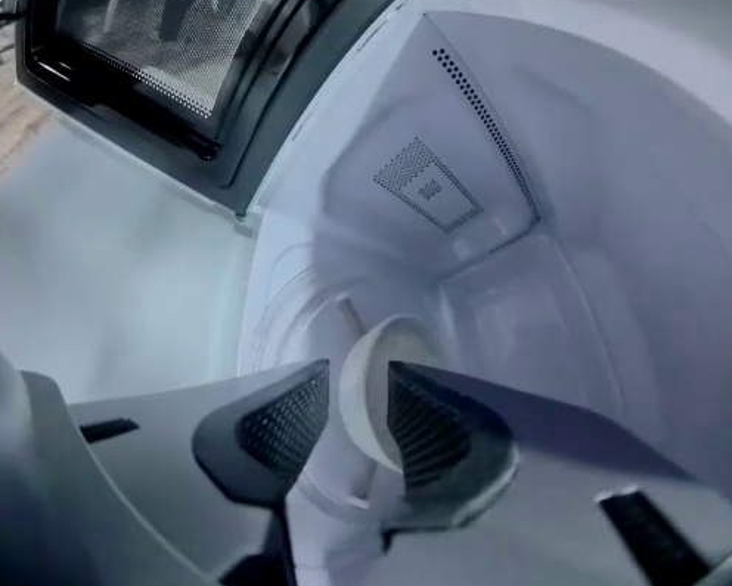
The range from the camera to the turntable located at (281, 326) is 14 centimeters.
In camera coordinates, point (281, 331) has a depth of 14 centimeters.
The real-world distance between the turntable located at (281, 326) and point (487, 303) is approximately 25 centimeters.
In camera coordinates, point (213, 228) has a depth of 18 centimeters.
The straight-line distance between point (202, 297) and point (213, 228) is 7 centimeters.
